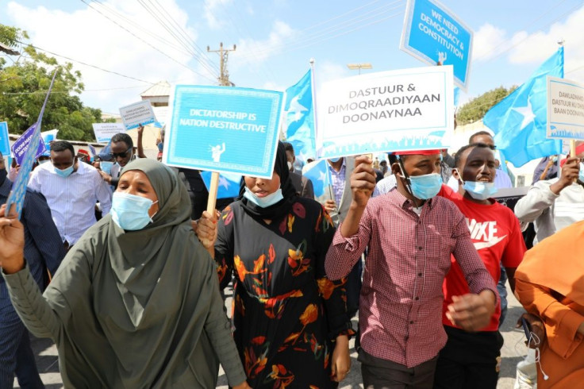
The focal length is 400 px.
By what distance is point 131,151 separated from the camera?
211 inches

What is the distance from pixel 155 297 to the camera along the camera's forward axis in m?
1.72

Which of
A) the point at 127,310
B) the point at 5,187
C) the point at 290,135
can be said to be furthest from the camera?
the point at 290,135

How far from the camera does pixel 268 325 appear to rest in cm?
196

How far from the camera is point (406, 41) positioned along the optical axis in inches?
111

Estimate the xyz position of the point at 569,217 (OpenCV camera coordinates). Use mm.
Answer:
(2186, 178, 3115)

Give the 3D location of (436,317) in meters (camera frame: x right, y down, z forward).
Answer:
(0.71, 0.61, 1.95)

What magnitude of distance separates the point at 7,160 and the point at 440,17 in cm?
520

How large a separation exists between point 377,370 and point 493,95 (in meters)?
39.2

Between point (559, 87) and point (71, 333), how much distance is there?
354 cm

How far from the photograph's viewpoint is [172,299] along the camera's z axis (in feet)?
5.77

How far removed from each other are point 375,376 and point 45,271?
2.61 m

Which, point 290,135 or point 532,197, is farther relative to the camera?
point 290,135

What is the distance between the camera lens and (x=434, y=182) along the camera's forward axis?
1894 mm

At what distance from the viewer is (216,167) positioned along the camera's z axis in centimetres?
192

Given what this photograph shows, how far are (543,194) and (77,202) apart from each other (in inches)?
173

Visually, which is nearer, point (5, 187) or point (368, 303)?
point (368, 303)

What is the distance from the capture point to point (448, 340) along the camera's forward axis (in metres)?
2.18

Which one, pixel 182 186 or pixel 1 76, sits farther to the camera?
pixel 1 76

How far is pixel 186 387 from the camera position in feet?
5.81

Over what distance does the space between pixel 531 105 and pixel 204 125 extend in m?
3.87

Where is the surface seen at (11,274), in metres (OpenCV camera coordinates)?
(-1.00, 0.28, 1.40)

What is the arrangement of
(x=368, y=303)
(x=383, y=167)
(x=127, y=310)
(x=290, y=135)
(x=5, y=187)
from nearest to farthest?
(x=127, y=310) → (x=368, y=303) → (x=5, y=187) → (x=290, y=135) → (x=383, y=167)
